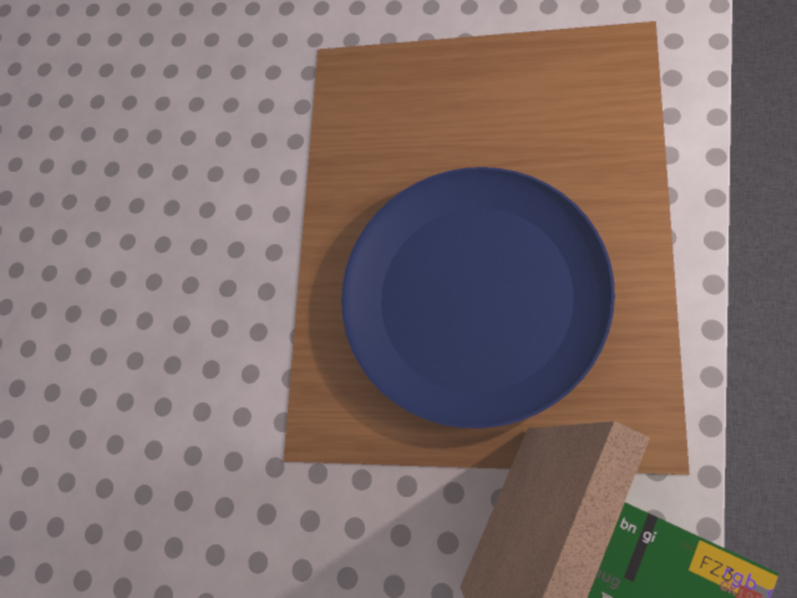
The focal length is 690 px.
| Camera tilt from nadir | 19° |
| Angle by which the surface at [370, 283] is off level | 26° |
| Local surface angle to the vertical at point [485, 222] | 90° |
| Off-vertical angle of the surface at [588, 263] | 61° |
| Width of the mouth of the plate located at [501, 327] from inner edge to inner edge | 9 inches |
